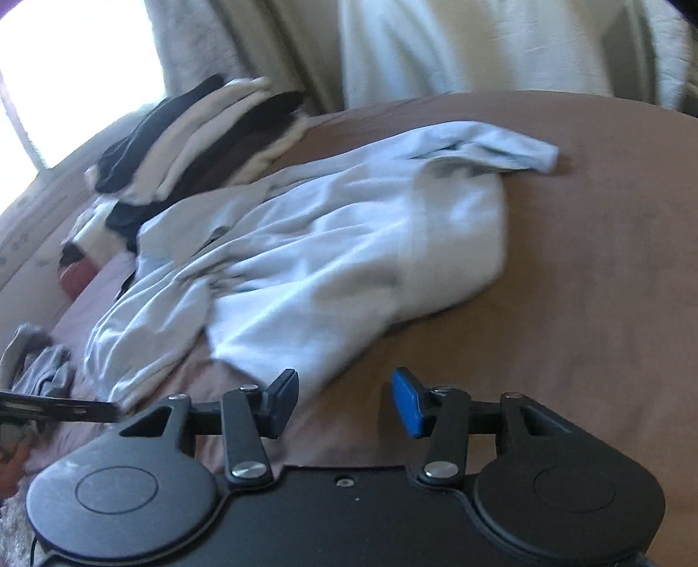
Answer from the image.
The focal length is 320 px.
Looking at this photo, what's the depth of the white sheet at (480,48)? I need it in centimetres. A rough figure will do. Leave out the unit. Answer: 55
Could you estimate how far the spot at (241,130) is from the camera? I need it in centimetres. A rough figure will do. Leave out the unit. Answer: 52
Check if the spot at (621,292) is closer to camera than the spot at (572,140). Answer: Yes
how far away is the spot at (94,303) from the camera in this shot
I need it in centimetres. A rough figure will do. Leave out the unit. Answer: 43
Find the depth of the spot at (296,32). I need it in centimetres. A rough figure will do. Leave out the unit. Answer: 97
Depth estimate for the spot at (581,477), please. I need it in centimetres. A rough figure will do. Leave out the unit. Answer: 4
